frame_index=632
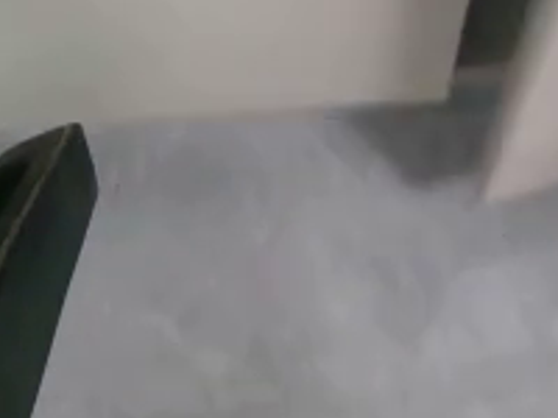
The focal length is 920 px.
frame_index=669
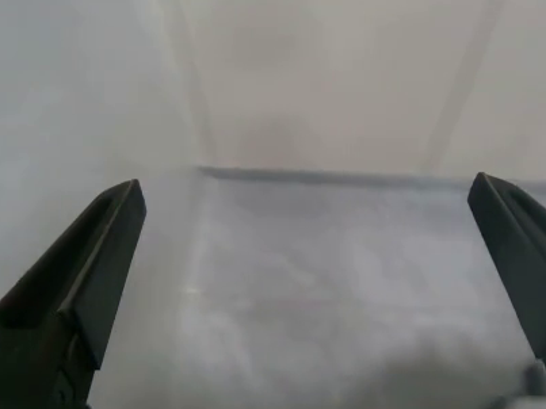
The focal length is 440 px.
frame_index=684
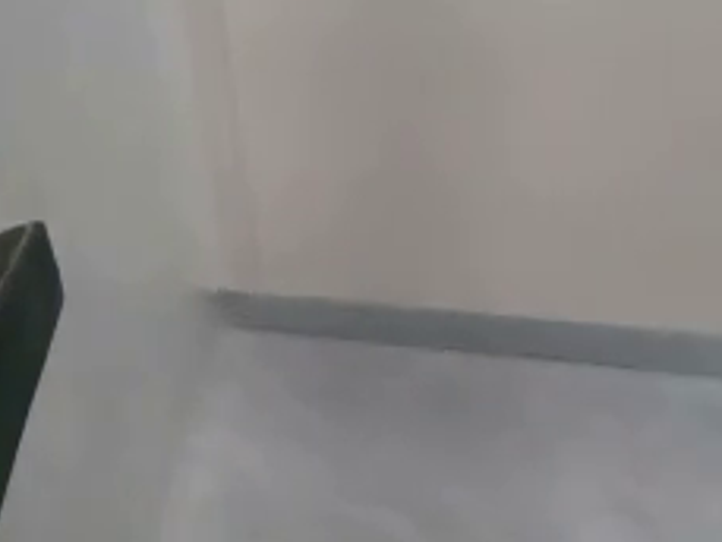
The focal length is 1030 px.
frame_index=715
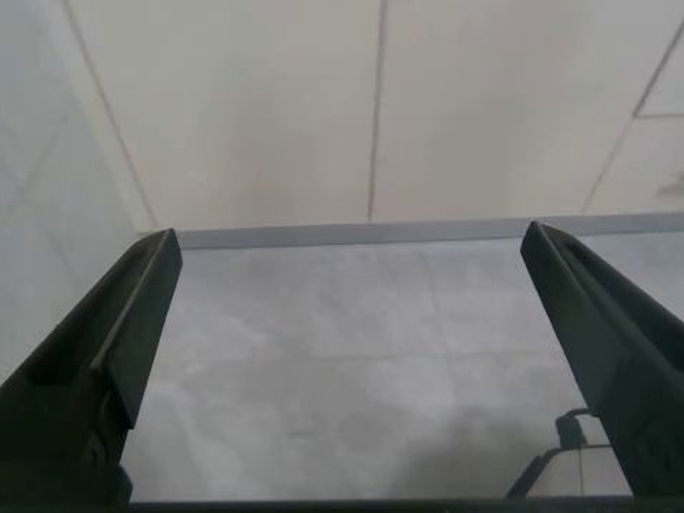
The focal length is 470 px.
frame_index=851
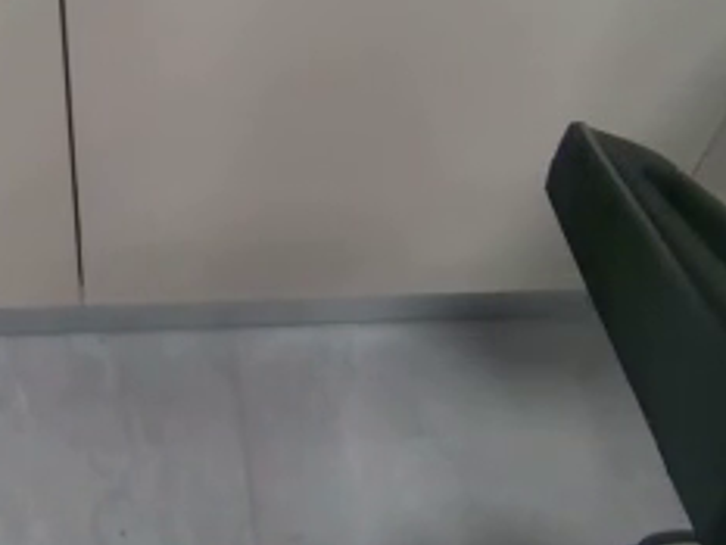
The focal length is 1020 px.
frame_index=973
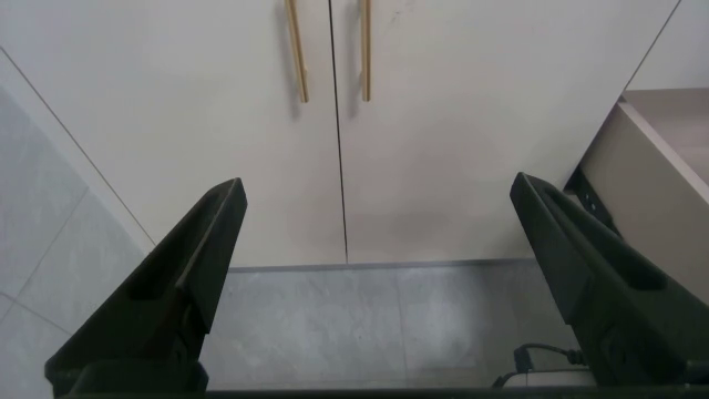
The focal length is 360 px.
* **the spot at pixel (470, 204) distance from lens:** 67.2 cm
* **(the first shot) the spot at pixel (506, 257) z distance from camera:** 79.8 cm
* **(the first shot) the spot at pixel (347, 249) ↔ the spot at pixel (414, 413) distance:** 15.3 cm
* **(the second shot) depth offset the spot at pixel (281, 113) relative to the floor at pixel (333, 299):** -11.4 cm
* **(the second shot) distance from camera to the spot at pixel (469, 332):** 77.8 cm
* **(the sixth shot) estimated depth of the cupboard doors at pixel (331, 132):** 52.3 cm
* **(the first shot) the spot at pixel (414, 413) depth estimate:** 75.6 cm
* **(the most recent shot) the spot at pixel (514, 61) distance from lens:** 45.3 cm
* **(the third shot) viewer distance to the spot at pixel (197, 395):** 83.8 cm
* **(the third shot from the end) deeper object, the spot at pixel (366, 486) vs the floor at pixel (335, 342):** The floor at pixel (335, 342)
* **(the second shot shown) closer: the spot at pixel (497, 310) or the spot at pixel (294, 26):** The spot at pixel (294, 26)
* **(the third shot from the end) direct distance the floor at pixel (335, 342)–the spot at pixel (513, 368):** 30.2 cm
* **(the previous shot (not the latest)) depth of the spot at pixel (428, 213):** 70.6 cm
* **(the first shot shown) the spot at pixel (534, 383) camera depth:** 75.9 cm
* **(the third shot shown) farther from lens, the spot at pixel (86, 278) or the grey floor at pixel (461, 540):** The grey floor at pixel (461, 540)
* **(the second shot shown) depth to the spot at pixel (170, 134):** 68.9 cm
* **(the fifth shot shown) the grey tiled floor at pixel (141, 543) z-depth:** 72.1 cm
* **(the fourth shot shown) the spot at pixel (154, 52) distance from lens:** 59.6 cm
